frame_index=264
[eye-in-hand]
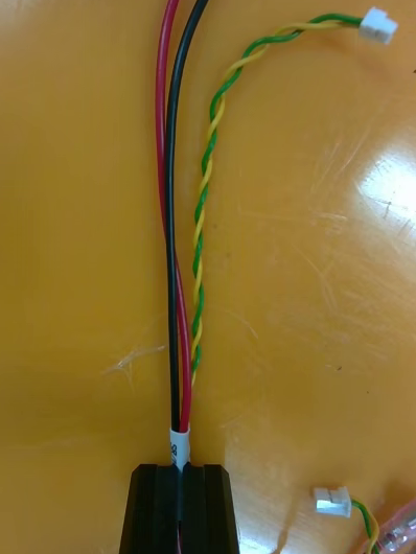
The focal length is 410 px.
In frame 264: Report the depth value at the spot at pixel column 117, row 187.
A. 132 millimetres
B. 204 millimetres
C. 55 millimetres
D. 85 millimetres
D
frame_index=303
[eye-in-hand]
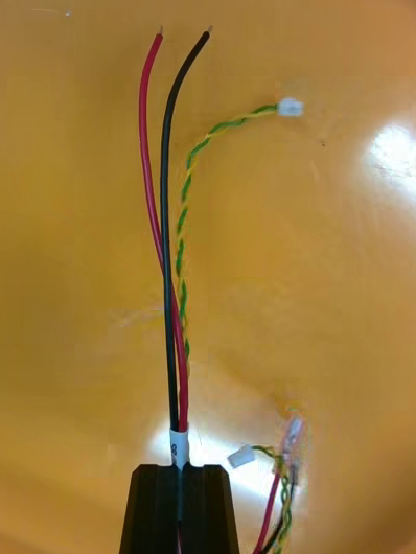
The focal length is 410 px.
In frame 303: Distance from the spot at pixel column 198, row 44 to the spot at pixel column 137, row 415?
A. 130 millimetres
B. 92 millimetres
A
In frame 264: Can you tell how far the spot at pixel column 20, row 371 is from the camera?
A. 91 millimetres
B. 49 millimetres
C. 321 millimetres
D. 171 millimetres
A
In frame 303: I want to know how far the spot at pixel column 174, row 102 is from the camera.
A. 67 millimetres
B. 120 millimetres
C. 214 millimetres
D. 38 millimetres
B
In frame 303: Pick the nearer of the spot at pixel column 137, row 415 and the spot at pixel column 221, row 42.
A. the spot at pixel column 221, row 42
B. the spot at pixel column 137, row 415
A
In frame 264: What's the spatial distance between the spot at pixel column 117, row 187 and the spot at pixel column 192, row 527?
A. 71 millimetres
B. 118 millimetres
A
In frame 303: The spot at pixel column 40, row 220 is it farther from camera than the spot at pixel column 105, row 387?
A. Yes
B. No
B
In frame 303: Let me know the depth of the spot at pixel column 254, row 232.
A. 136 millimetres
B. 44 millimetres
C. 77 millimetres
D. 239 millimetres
A
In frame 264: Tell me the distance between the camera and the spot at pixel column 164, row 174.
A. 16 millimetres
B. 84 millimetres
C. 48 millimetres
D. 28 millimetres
B
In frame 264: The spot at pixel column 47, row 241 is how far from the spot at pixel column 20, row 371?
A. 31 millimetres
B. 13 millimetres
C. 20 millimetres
A
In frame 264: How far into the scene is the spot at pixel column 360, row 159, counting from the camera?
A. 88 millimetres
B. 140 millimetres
A
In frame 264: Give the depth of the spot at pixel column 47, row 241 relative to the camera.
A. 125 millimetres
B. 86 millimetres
B
